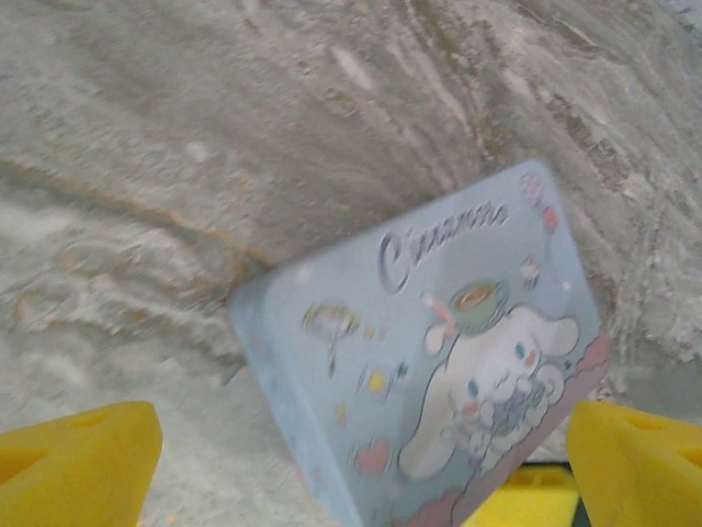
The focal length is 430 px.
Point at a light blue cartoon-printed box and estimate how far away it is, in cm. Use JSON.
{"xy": [363, 361], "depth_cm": 16.5}
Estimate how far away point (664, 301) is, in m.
0.418
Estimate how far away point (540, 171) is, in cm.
22.6
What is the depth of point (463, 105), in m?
0.313
